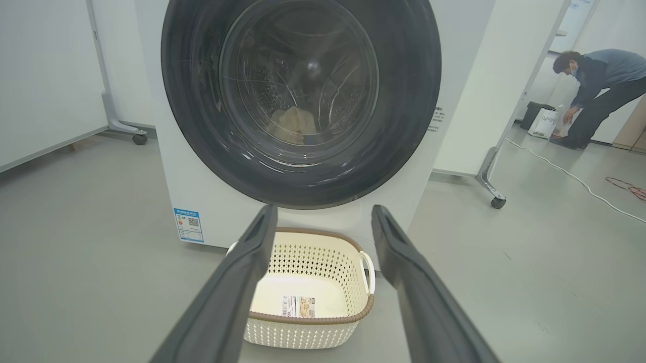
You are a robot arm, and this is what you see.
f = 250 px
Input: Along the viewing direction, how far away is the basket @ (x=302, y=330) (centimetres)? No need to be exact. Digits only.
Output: 40
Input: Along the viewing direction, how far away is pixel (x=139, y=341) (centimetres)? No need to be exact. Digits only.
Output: 45
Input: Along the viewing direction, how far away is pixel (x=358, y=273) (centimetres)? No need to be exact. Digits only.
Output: 53
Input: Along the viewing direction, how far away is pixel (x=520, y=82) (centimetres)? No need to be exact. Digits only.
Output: 100
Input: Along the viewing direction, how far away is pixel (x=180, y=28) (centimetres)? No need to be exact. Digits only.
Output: 37
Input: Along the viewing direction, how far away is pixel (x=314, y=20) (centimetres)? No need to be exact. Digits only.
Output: 40
